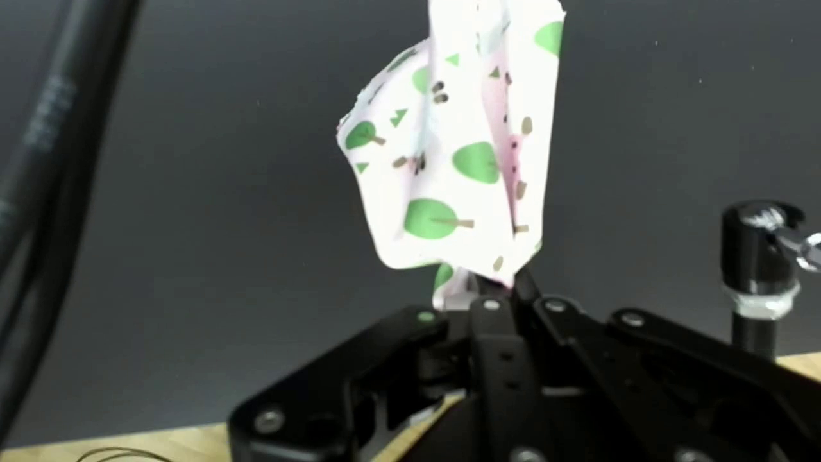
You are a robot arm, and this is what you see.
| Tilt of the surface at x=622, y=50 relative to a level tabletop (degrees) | 0° |
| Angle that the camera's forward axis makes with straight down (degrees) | 29° |
